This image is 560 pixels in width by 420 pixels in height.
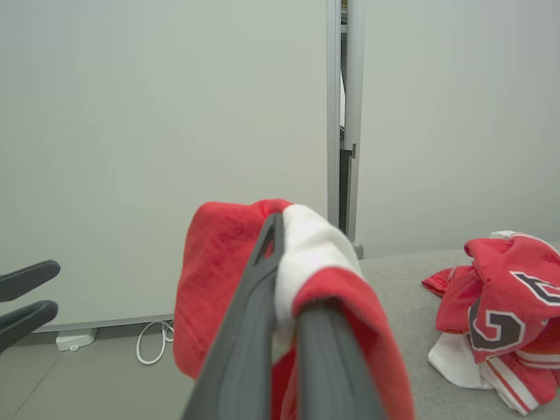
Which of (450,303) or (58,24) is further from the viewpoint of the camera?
(58,24)

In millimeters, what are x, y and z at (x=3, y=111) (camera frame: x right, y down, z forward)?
(-570, -204, 576)

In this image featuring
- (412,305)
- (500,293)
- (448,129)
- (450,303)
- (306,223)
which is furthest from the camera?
(448,129)

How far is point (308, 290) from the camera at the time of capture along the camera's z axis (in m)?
0.062

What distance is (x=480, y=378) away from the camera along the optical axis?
0.238 m

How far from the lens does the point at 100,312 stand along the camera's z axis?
0.765 meters

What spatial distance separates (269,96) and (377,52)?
0.248m

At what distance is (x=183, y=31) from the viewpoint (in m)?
0.555

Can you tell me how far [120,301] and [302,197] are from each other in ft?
1.808

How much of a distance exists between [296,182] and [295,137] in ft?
0.342

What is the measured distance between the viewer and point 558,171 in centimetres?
71.9

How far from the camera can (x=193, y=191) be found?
0.668 metres

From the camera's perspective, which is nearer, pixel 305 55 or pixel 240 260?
pixel 240 260

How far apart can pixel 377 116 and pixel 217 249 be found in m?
0.627

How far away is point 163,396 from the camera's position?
25.31 inches

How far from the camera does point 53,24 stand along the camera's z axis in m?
0.532

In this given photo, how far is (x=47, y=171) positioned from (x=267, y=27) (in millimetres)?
564

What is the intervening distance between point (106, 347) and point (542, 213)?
4.206ft

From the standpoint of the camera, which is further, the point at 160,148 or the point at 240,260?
the point at 160,148

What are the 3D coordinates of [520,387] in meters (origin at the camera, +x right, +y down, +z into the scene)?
(0.192, 0.142, 0.212)

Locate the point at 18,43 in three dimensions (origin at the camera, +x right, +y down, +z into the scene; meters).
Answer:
(-0.508, -0.324, 0.537)

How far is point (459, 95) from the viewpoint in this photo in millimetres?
631

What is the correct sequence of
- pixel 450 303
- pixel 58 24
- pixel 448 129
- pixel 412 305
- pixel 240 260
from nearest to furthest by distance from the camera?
pixel 240 260 → pixel 450 303 → pixel 412 305 → pixel 58 24 → pixel 448 129
